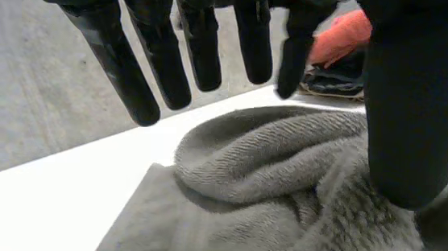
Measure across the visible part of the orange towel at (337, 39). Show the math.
Real span: about 5.4 cm
Endpoints: (330, 28), (346, 54)
Span in pixels = sqrt((346 - 330)^2 + (54 - 28)^2) = 31 px
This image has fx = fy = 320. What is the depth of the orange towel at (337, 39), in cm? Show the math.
Depth = focal length * real span / span in pixels = 320 * 5.4 / 31 = 55.7 cm
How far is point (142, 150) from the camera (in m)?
0.525
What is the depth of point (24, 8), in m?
0.530
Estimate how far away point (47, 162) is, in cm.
54.9
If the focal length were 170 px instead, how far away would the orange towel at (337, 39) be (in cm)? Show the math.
Depth = focal length * real span / span in pixels = 170 * 5.4 / 31 = 29.6 cm
